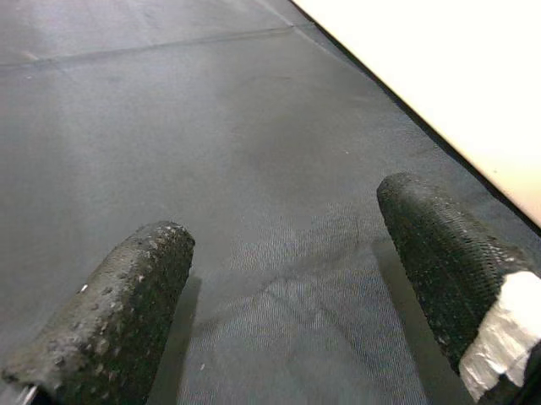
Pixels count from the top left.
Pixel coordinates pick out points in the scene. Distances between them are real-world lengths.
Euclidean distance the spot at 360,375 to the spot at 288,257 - 4.9 cm.
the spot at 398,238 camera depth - 9.5 cm.
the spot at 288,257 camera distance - 13.5 cm.
